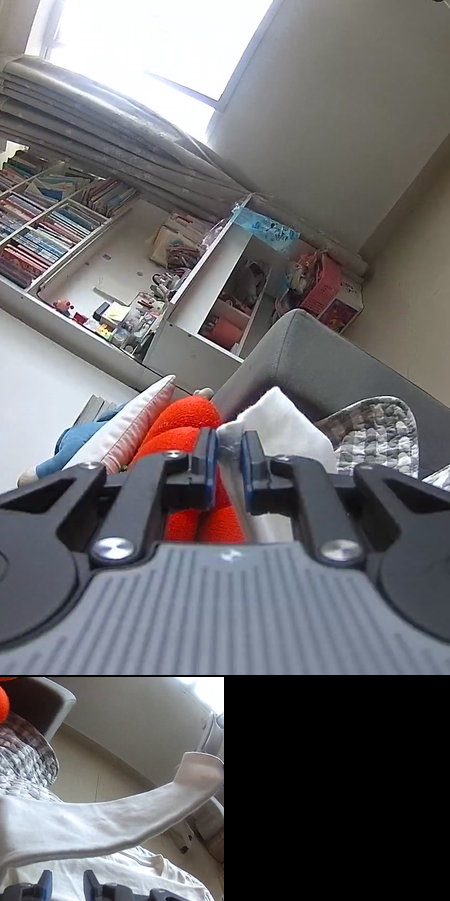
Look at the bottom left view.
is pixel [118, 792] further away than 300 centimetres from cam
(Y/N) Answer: N.
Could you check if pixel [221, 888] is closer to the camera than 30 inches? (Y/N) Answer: N.
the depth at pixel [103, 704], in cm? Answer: ~195 centimetres.
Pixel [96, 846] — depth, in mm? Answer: ~177 millimetres.
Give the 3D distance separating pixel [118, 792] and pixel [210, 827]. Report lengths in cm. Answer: ~121 centimetres.
